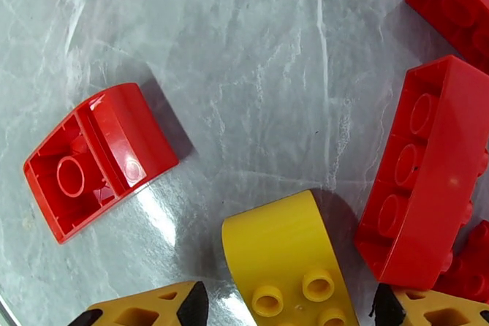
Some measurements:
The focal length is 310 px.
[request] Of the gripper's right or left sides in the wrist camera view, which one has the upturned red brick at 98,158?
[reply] left
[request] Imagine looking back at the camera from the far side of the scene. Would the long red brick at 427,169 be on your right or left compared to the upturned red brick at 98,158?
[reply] left
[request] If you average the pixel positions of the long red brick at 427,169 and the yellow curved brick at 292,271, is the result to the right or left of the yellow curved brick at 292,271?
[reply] right
